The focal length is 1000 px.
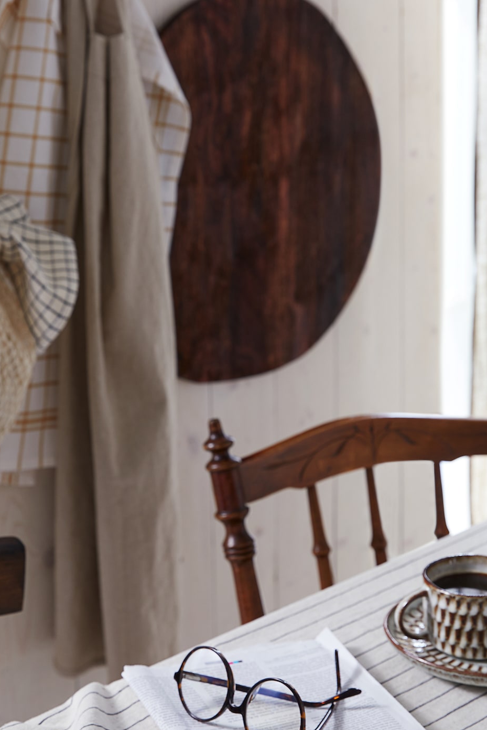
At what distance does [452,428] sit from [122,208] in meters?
0.56

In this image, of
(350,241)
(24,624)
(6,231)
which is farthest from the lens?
(350,241)

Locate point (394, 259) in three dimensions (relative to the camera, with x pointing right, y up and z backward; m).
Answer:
(0.30, 0.21, -1.99)

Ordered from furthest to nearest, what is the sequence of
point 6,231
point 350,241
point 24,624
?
point 350,241 > point 24,624 > point 6,231

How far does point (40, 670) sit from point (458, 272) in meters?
1.19

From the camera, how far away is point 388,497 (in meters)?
2.09

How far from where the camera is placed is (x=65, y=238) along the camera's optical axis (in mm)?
1352

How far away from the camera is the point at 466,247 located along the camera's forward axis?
7.05 feet

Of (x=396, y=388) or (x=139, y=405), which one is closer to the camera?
(x=139, y=405)

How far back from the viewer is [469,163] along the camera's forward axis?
2103mm

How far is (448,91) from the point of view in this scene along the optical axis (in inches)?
79.9

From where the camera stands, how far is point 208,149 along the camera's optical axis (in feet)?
5.43

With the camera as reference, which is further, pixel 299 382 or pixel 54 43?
pixel 299 382

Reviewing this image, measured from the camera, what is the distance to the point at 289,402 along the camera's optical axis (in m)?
1.87

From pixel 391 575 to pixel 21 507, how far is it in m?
0.72

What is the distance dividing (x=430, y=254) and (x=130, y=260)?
0.82 metres

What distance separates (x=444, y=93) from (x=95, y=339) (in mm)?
994

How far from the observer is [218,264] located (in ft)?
5.58

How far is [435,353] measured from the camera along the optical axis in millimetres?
2090

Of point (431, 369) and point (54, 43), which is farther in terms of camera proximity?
point (431, 369)

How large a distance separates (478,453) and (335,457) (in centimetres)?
21

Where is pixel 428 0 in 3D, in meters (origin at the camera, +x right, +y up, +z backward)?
(0.36, 0.70, -1.93)

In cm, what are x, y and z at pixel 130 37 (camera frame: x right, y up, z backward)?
(-16, 47, -143)
